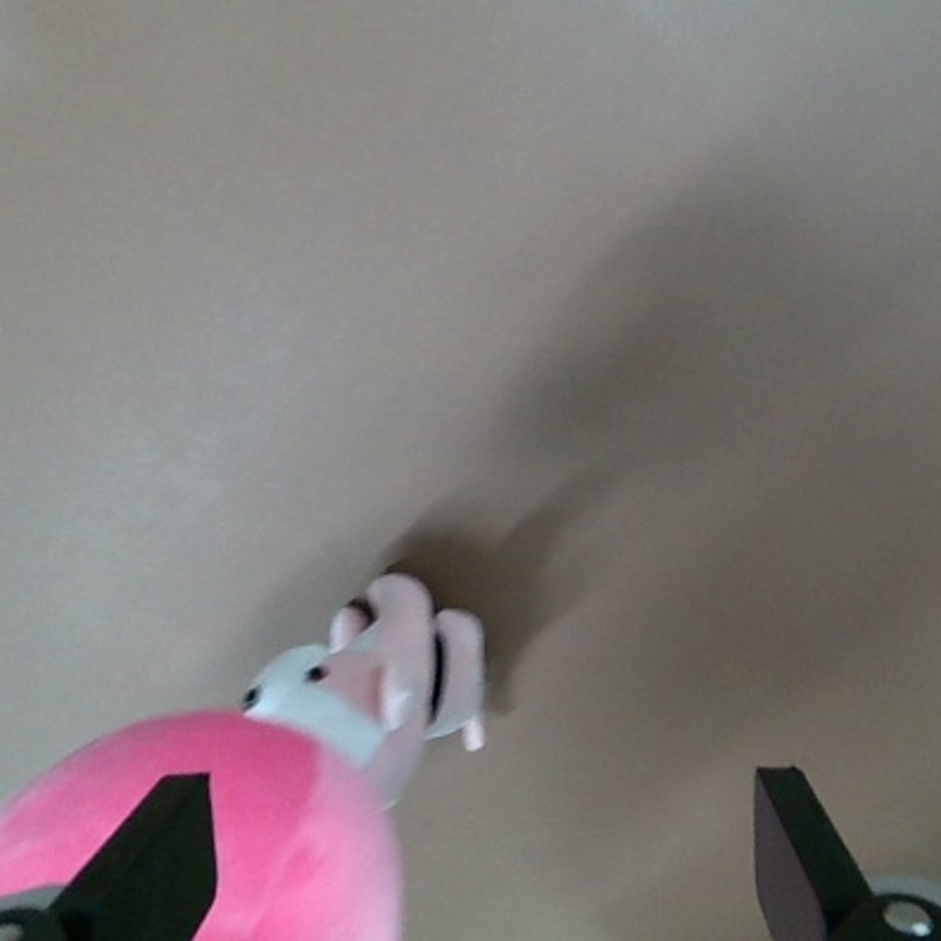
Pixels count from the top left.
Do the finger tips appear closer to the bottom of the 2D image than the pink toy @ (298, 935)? No
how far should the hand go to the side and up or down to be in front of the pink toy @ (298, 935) Left: 5.9 cm / down: 8.9 cm
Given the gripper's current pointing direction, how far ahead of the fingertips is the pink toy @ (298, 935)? 8.7 cm
